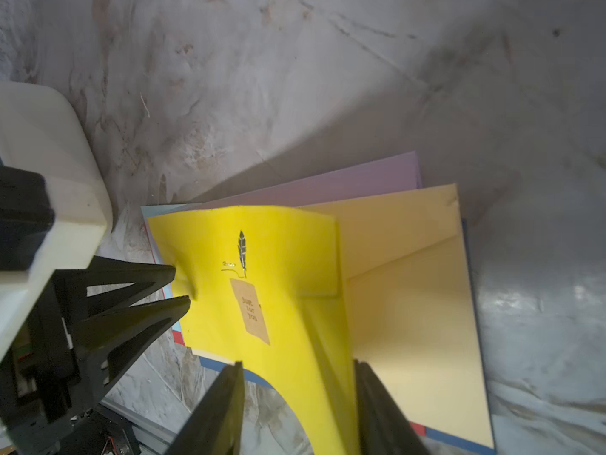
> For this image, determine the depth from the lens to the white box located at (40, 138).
21.5 cm
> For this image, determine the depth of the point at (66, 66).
23.9 cm
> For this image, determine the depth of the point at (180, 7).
15.8 cm
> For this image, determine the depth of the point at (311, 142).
14.1 cm
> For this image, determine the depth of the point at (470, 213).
11.5 cm
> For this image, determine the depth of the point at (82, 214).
11.4 cm
